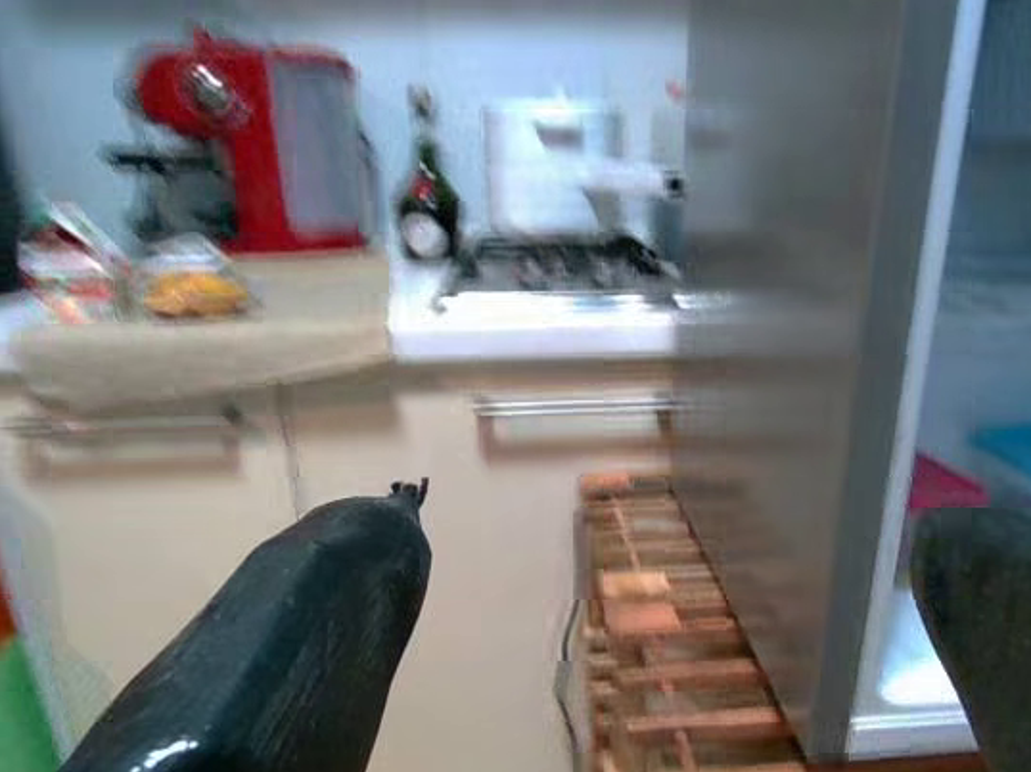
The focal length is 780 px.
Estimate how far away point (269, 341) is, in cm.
69.9
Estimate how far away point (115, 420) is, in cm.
72.3
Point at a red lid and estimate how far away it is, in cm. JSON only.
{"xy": [938, 485], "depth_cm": 51.2}
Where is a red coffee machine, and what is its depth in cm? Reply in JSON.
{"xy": [273, 110], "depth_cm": 93.3}
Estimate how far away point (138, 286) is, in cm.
75.3
